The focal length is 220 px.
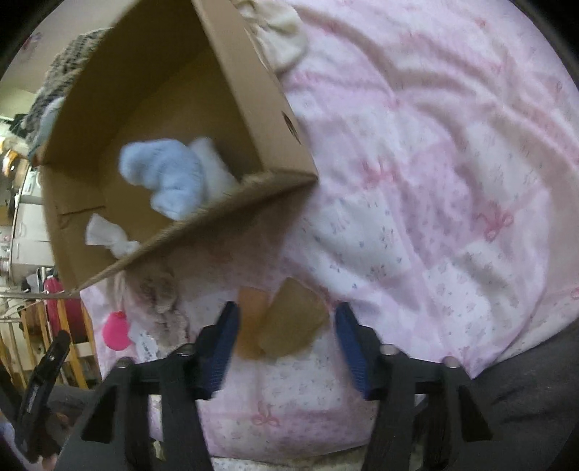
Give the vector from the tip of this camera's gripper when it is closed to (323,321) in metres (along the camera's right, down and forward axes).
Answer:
(0.020, 0.005, -0.003)

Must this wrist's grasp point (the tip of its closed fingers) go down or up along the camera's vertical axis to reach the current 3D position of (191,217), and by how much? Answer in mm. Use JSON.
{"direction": "up", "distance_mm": 49}

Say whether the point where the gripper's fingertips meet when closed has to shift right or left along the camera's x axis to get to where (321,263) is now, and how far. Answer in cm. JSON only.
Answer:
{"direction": "right", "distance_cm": 2.0}

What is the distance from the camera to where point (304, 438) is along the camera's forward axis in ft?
0.365

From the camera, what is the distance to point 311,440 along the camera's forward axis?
110 mm

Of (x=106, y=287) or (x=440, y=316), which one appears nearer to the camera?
(x=440, y=316)

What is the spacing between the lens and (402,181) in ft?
0.388

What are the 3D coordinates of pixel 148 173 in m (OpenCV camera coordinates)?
(-0.099, -0.055, 0.128)

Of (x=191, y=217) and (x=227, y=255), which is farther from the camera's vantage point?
(x=227, y=255)

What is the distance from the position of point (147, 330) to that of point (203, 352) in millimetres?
185

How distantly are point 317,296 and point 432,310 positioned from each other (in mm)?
72

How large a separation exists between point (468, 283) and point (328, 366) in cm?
10.0

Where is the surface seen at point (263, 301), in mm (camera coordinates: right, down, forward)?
(-16, 33, 145)

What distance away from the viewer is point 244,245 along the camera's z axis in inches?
6.27

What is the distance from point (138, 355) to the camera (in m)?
0.213

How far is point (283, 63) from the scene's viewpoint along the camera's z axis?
158 millimetres

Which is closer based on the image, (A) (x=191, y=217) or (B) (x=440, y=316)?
(A) (x=191, y=217)

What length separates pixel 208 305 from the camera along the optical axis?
172 mm

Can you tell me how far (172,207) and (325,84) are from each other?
0.165 meters

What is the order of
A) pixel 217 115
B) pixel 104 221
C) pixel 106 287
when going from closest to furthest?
1. pixel 217 115
2. pixel 104 221
3. pixel 106 287

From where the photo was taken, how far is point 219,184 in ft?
0.466

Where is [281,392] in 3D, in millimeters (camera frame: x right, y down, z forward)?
(-4, 95, 128)

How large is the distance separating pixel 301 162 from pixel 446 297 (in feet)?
0.369

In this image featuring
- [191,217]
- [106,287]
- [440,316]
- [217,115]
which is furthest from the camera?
[106,287]

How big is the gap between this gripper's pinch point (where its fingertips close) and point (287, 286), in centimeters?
1.8

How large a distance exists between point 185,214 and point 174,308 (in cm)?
10.5

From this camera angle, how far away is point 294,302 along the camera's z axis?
5.21 inches
